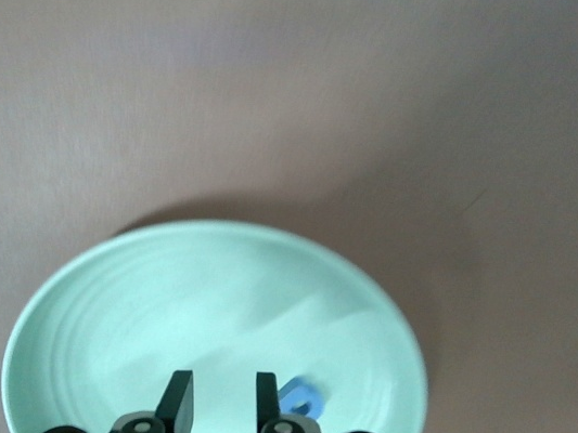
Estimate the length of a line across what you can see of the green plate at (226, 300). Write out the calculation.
Physical size ≈ 18.6 cm
Edge pixels: (4, 362), (422, 362)
Apparent size = 422 - 4 = 418 px
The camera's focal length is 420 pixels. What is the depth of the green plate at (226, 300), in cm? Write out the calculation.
Distance = focal length * physical size / apparent size = 420 * 18.6 / 418 = 18.7 cm
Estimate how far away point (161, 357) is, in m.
0.215
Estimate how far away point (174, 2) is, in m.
0.160
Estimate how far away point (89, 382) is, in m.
0.220
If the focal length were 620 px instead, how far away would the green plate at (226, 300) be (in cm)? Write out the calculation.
Distance = focal length * physical size / apparent size = 620 * 18.6 / 418 = 27.6 cm
